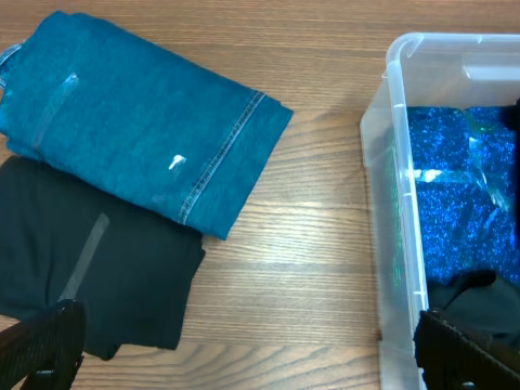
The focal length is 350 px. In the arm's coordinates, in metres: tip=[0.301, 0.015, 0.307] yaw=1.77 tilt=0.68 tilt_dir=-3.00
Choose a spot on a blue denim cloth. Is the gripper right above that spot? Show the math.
Blue denim cloth: at (114, 112)
Spot straight below the gripper: (238, 285)
Error right in the picture: about -0.138 m
Error up in the picture: about 0.181 m
Picture right, in the arm's axes = (cos(yaw), sin(yaw)) = (cos(1.77), sin(1.77)) = (-0.198, 0.980)
Picture up, in the arm's axes = (-sin(yaw), cos(yaw)) = (-0.980, -0.198)
Move = error right * picture right + error up * picture up = -0.138 * (-0.198, 0.980) + 0.181 * (-0.980, -0.198) = (-0.150, -0.171) m
Goal = tip + move = (0.301, 0.015) + (-0.150, -0.171) = (0.151, -0.156) m
Distance to move = sqrt((-0.150)^2 + (-0.171)^2) = 0.227 m
Lined up (within 0.02 m)? 0.227 >= 0.02, so no
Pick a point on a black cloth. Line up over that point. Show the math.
Black cloth: at (41, 209)
Spot straight below the gripper: (238, 285)
Error right in the picture: about -0.210 m
Error up in the picture: about 0.076 m
Picture right, in the arm's axes = (cos(yaw), sin(yaw)) = (cos(1.77), sin(1.77)) = (-0.198, 0.980)
Picture up, in the arm's axes = (-sin(yaw), cos(yaw)) = (-0.980, -0.198)
Move = error right * picture right + error up * picture up = -0.210 * (-0.198, 0.980) + 0.076 * (-0.980, -0.198) = (-0.033, -0.221) m
Goal = tip + move = (0.301, 0.015) + (-0.033, -0.221) = (0.268, -0.206) m
Distance to move = sqrt((-0.033)^2 + (-0.221)^2) = 0.223 m
Lined up already (within 0.02 m)? 0.223 >= 0.02, so no
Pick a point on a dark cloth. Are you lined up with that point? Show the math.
Dark cloth: at (482, 301)
Spot straight below the gripper: (238, 285)
Error right in the picture: about 0.230 m
Error up in the picture: about -0.012 m
Picture right, in the arm's axes = (cos(yaw), sin(yaw)) = (cos(1.77), sin(1.77)) = (-0.198, 0.980)
Picture up, in the arm's axes = (-sin(yaw), cos(yaw)) = (-0.980, -0.198)
Move = error right * picture right + error up * picture up = 0.230 * (-0.198, 0.980) + (-0.012) * (-0.980, -0.198) = (-0.034, 0.228) m
Goal = tip + move = (0.301, 0.015) + (-0.034, 0.228) = (0.267, 0.243) m
Distance to move = sqrt((-0.034)^2 + 0.228^2) = 0.231 m
Lined up (within 0.02 m)? 0.231 >= 0.02, so no
